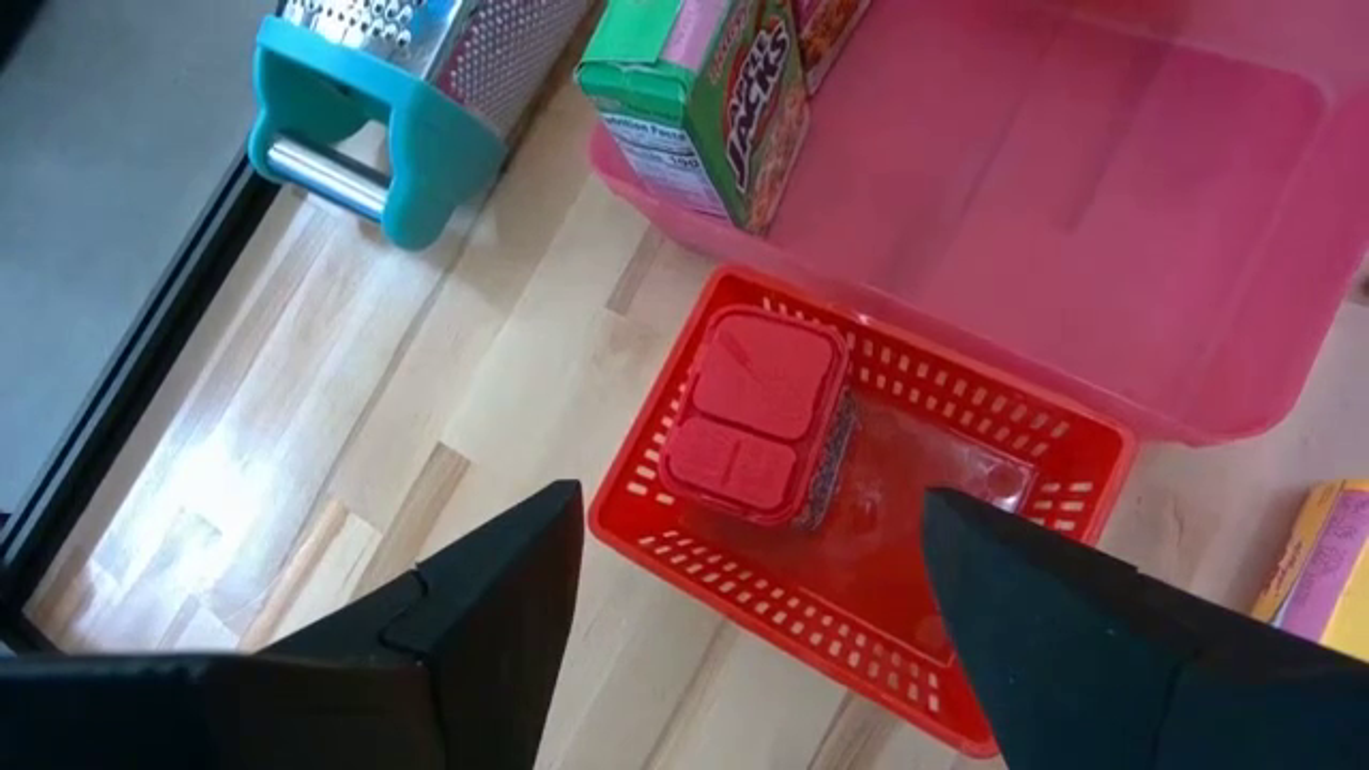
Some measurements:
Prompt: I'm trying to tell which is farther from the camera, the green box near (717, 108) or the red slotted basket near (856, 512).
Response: The red slotted basket

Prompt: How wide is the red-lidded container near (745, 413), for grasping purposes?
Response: Roughly 4.7 centimetres

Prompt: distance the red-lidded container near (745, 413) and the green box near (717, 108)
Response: Roughly 10.1 centimetres

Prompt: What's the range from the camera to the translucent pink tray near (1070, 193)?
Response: Roughly 29.0 centimetres

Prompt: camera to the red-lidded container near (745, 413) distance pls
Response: Roughly 21.7 centimetres

